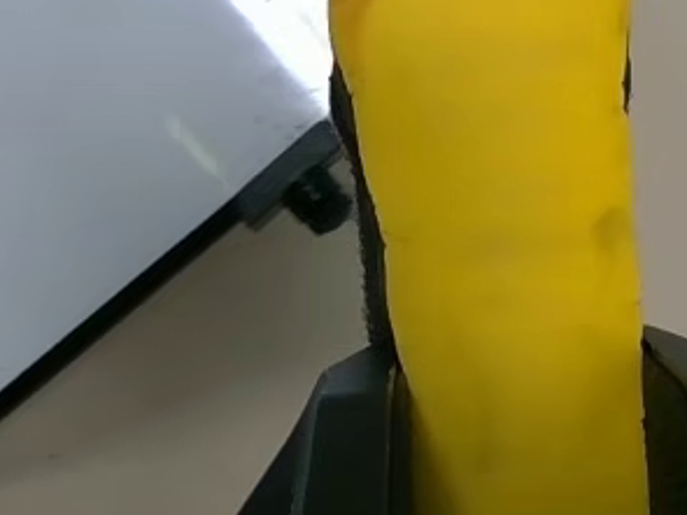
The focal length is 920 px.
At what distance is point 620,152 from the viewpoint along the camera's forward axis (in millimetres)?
86

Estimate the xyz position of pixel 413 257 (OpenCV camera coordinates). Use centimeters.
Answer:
(0.7, 0.0, 8.4)

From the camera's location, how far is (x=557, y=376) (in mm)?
82

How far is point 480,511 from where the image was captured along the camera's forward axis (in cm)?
8.3

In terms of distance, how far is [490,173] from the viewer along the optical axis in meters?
0.081

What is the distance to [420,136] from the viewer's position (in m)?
0.083

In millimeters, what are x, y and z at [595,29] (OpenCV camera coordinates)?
(23, -21, 84)

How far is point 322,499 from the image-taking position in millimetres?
68

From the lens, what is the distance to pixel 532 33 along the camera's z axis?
0.081 m

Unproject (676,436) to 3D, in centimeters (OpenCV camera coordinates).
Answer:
(2.9, 1.5, 7.7)

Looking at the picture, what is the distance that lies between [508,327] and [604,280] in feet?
0.036

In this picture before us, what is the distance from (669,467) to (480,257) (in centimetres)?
2.5

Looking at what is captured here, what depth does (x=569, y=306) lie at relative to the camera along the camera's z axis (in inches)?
3.24

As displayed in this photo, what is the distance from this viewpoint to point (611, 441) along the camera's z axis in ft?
0.271

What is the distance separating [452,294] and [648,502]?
0.027 meters
